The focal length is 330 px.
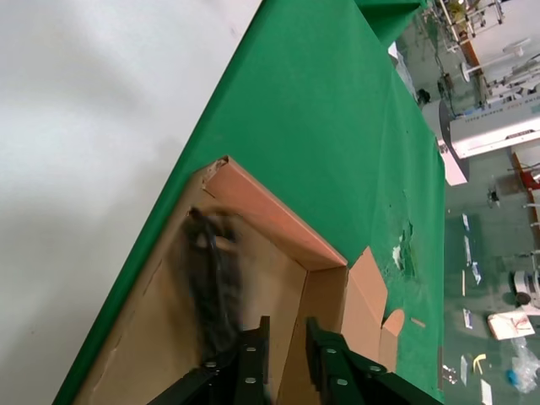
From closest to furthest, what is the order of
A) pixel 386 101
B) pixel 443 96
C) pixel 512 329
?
1. pixel 386 101
2. pixel 512 329
3. pixel 443 96

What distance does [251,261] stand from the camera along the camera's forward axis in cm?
31.6

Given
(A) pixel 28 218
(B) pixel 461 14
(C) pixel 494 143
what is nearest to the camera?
(A) pixel 28 218

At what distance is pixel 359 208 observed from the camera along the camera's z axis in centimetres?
49.1

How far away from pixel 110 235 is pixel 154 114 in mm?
106

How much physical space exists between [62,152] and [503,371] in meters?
4.508

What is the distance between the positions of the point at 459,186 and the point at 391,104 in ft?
12.349

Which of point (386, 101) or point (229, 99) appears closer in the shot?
point (229, 99)

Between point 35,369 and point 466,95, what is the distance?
19.663 ft

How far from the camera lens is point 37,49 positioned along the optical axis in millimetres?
213

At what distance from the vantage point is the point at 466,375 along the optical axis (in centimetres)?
272.2

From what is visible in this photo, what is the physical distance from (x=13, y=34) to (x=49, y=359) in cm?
19.9

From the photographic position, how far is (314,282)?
1.179ft

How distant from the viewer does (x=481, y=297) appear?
3509 millimetres

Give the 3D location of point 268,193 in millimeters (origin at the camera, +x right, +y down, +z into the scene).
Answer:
(-3, -9, 281)

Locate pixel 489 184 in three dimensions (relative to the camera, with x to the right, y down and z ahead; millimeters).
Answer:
(3347, -313, 5027)

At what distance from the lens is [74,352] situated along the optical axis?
194 mm

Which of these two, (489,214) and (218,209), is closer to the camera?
(218,209)

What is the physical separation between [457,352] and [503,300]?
6.491 ft

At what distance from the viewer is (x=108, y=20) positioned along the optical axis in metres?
0.254

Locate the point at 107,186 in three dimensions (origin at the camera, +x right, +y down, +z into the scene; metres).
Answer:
(-0.114, -0.012, 0.229)

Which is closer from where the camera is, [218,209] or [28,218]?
[28,218]

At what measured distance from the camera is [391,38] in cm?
115.0
